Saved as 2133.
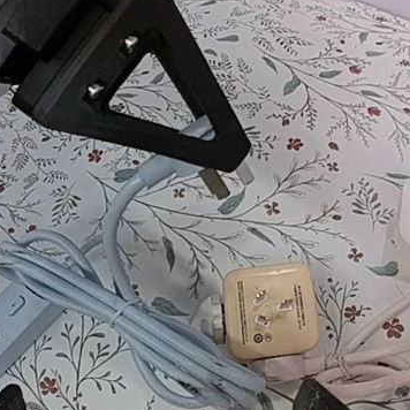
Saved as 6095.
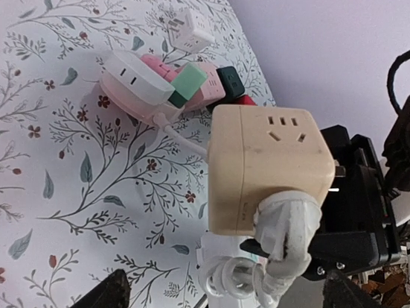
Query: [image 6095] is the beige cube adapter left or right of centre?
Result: right
